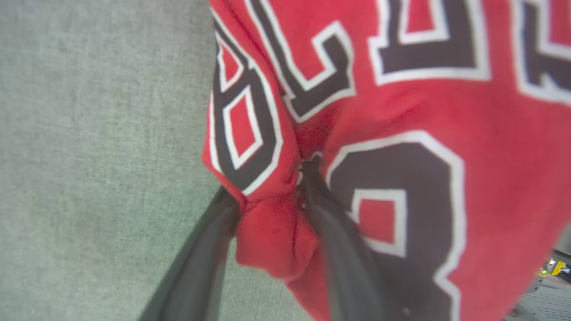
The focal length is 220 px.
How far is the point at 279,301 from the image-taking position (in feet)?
0.371

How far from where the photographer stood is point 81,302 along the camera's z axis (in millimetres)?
106

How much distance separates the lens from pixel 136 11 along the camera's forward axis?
79 mm

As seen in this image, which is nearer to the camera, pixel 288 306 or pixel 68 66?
pixel 68 66

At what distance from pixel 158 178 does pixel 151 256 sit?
4.1cm

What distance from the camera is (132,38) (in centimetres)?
8.1

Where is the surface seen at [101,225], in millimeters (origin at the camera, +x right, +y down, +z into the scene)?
(-85, 33, 97)

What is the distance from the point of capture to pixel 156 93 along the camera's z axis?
0.085m

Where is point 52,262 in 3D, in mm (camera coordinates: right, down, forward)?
(-117, 55, 101)

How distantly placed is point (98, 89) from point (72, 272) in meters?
0.093

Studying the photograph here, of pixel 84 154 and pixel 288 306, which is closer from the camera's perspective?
pixel 84 154

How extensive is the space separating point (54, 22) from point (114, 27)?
1.00 inches

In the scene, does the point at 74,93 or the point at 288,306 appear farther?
the point at 288,306

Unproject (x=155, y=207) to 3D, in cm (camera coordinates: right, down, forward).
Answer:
(-5.8, 2.4, 9.6)

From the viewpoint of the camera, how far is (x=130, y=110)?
8.6 cm

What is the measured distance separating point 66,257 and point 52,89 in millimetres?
80

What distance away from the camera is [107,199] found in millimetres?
94

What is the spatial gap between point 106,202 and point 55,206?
0.085 feet

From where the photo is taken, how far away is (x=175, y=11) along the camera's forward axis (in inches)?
3.13

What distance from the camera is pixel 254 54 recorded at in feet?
0.247
